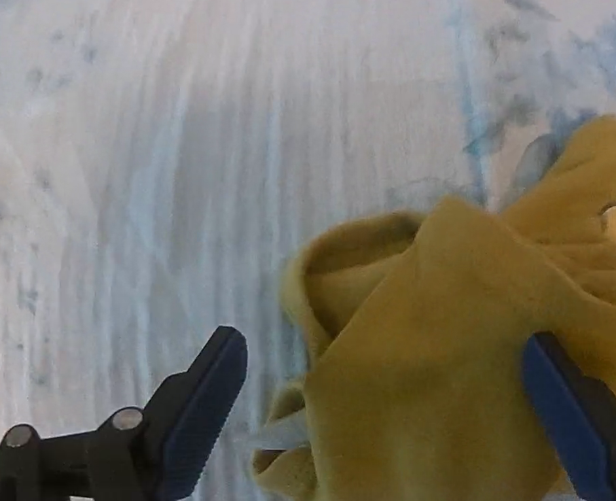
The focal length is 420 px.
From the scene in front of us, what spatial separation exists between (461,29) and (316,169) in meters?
0.11

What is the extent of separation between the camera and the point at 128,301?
0.15m

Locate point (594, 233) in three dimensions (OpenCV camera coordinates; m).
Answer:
(0.115, -0.006, 0.141)

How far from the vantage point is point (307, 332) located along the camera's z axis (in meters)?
0.14

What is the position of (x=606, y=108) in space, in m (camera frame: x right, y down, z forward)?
(0.164, -0.079, 0.180)

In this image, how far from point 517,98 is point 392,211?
0.09m

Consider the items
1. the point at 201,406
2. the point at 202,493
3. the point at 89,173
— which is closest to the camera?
the point at 201,406

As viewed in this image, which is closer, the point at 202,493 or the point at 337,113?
the point at 202,493

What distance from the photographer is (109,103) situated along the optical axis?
0.17 metres

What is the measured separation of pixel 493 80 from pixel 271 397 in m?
0.17

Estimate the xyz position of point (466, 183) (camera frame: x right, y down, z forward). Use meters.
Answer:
(0.066, -0.028, 0.167)

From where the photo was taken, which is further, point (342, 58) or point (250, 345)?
point (342, 58)

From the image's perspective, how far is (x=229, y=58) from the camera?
17.6 cm

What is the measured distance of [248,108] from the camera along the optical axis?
17.1 centimetres

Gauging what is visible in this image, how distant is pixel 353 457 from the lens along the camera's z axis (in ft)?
0.38

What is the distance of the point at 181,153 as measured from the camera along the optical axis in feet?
0.54

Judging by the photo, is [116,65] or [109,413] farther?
[116,65]

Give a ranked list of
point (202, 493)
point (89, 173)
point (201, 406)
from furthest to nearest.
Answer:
point (89, 173), point (202, 493), point (201, 406)

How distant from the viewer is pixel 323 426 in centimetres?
11.9

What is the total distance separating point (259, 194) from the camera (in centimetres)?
16.3

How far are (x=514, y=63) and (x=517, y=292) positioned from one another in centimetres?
14.0

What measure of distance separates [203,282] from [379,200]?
76 mm

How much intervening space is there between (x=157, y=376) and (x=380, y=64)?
164 millimetres
